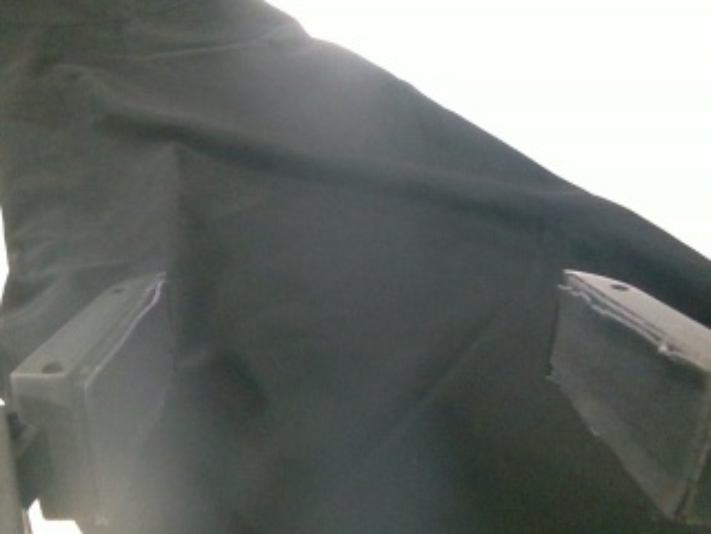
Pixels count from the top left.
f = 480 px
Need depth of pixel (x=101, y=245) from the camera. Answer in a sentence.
Pixel (x=101, y=245) lies at roughly 205 millimeters from the camera.
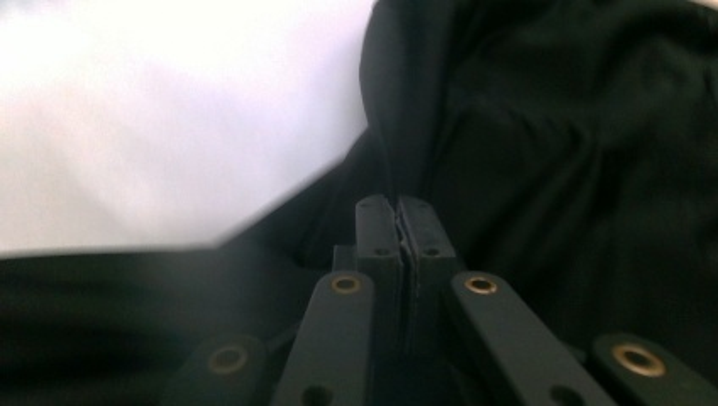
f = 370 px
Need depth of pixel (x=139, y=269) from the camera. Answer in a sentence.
Pixel (x=139, y=269) lies at roughly 121 millimeters from the camera.
